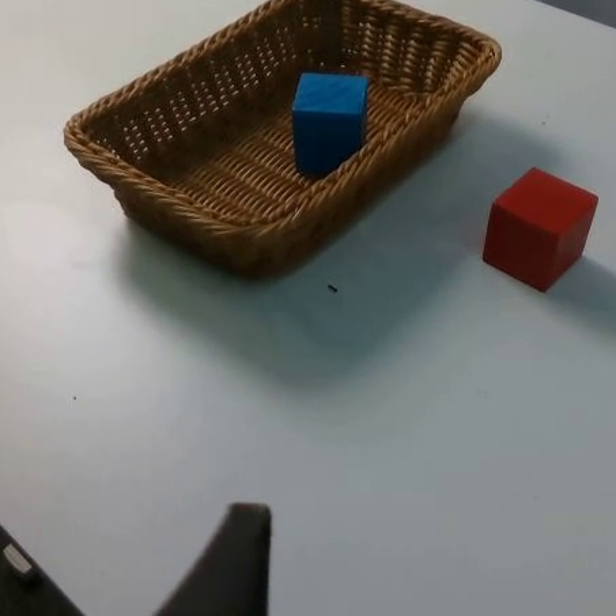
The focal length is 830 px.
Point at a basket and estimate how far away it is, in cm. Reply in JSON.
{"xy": [191, 144], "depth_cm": 64.5}
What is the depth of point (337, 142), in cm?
59.5
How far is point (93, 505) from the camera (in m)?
0.447
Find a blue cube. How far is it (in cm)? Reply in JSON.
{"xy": [329, 106], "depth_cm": 58.5}
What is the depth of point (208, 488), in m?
0.452
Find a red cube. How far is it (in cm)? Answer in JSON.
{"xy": [541, 216], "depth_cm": 52.0}
